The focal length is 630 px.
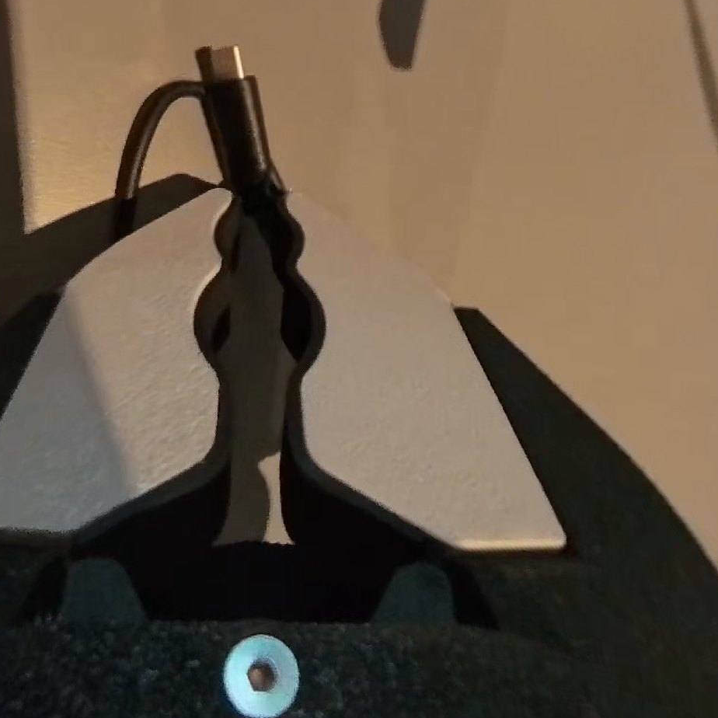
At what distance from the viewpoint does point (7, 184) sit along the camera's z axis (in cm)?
11.2

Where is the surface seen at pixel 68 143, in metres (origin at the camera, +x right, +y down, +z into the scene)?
(-0.061, -0.045, 0.116)

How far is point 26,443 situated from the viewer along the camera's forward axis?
70 mm

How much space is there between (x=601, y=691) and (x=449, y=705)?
0.51 inches

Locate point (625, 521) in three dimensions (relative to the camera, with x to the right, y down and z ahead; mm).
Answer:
(27, 16, 77)

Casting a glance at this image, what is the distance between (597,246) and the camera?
209 millimetres

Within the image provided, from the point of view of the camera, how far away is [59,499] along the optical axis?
0.066m

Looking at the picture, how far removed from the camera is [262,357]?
0.500 ft

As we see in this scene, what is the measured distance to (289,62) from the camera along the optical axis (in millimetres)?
139

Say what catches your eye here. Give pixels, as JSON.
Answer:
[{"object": "black usb cable", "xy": [241, 130]}]

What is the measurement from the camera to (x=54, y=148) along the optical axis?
115 mm

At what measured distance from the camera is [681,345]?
24.0cm

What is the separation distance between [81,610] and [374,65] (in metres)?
0.139
